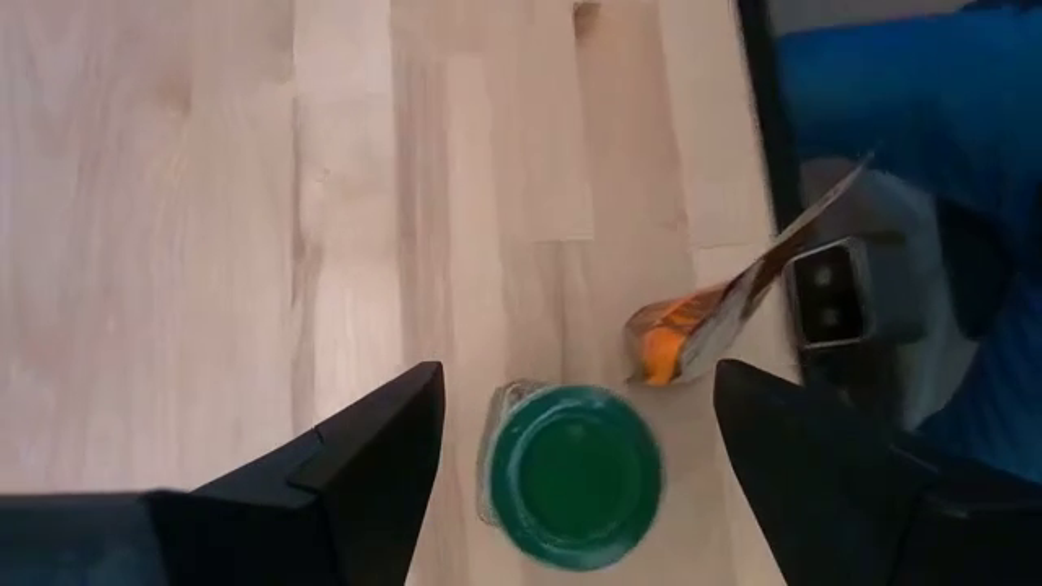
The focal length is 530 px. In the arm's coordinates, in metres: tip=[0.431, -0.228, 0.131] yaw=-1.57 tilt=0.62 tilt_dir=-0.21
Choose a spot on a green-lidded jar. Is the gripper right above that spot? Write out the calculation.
Green-lidded jar: at (573, 476)
Going straight down, the gripper lands at: (556, 396)
Error right in the picture ≈ 0.004 m
Error up in the picture ≈ -0.018 m
Picture right, in the arm's axes = (cos(yaw), sin(yaw)) = (cos(-1.57), sin(-1.57)) = (0.001, -1.000)
Picture up, in the arm's axes = (-sin(yaw), cos(yaw)) = (1.000, 0.001)
Move = error right * picture right + error up * picture up = 0.004 * (0.001, -1.000) + (-0.018) * (1.000, 0.001) = (-0.018, -0.004) m
Goal = tip + move = (0.431, -0.228) + (-0.018, -0.004) = (0.413, -0.232) m
Distance to move = sqrt((-0.018)^2 + (-0.004)^2) = 0.018 m
Lined up (within 0.02 m)? 0.018 < 0.02, so yes
